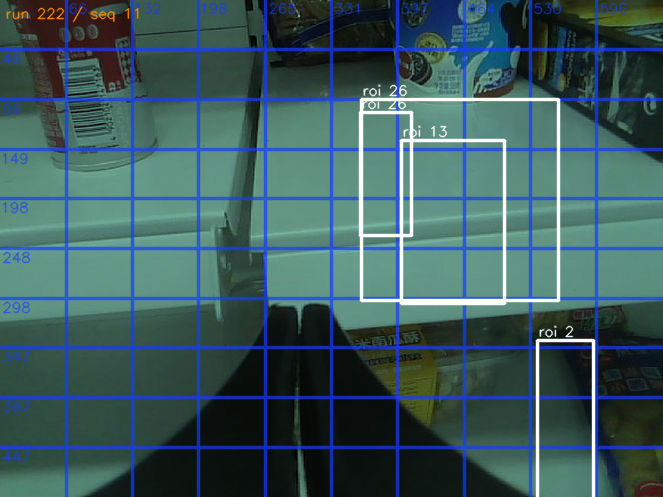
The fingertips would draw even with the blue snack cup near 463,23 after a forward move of 8 inches.
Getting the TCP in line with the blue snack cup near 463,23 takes 4 inches right and 2 inches up.
